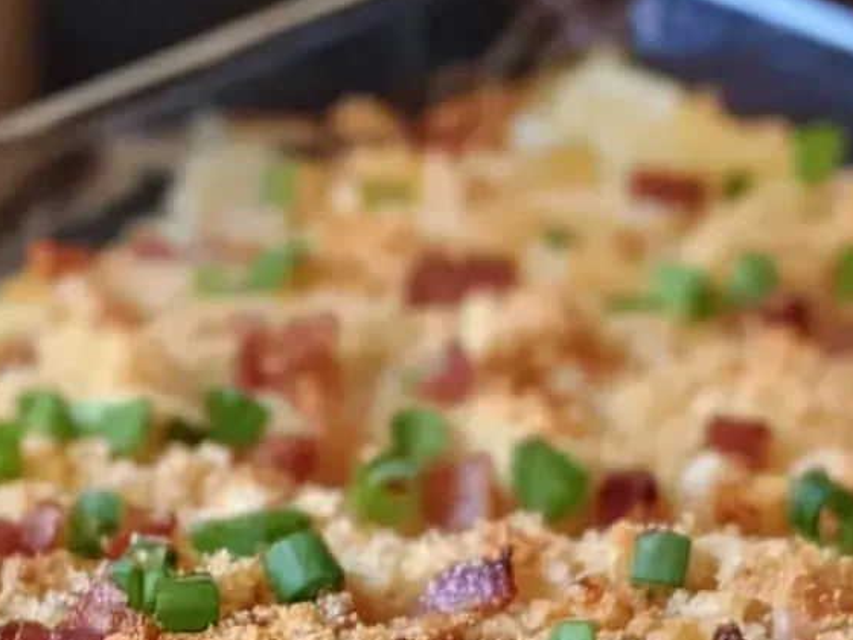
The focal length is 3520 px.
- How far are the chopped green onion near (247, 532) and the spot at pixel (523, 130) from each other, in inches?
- About 7.4 in, straight-line.
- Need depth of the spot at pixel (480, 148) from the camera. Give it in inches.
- Roughly 25.8 in from the viewpoint.
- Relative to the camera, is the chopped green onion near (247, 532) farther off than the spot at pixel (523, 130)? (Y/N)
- N
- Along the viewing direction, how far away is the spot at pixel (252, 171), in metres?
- I'd say 0.644 m.
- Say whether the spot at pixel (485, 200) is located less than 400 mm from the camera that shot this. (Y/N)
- N
